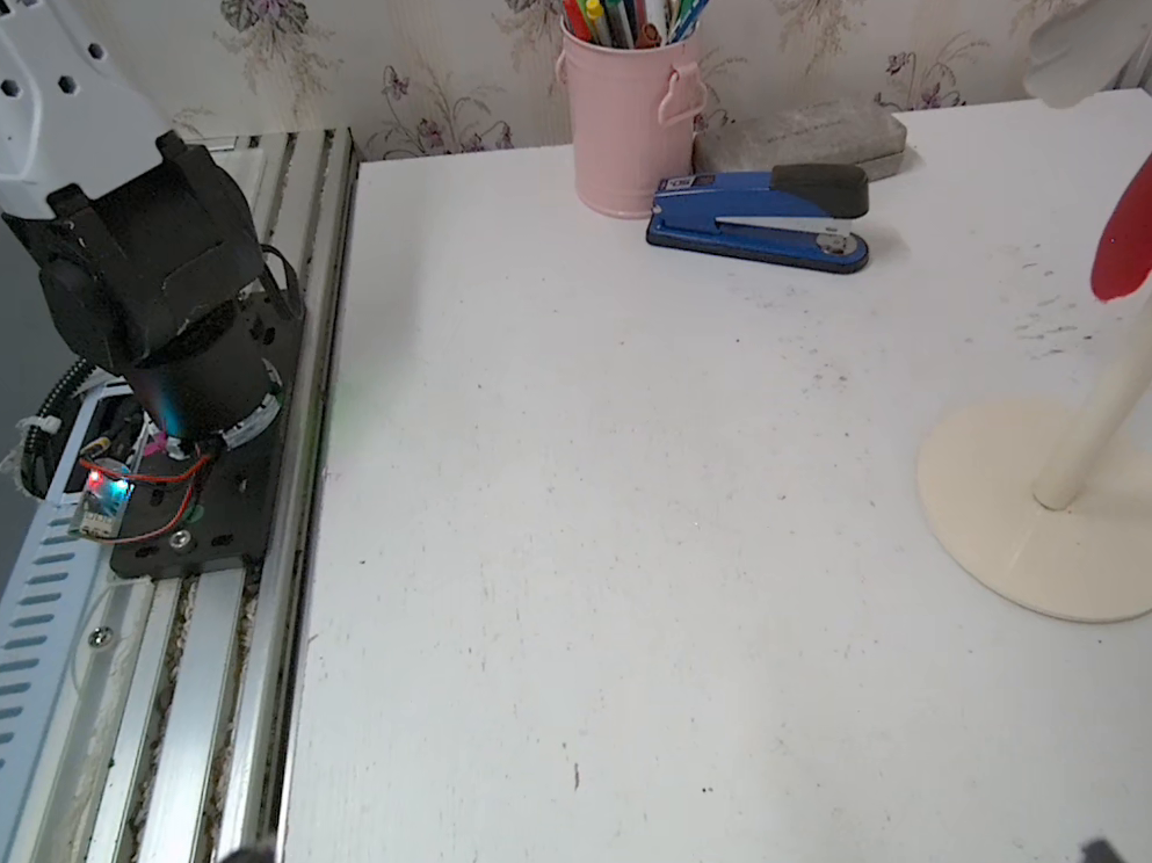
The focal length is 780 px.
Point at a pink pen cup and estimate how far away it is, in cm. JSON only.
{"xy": [631, 92], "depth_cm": 51.6}
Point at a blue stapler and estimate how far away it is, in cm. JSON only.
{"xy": [708, 208], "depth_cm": 54.0}
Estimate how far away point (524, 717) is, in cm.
34.2
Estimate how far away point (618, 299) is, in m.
0.523
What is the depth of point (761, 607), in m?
0.379
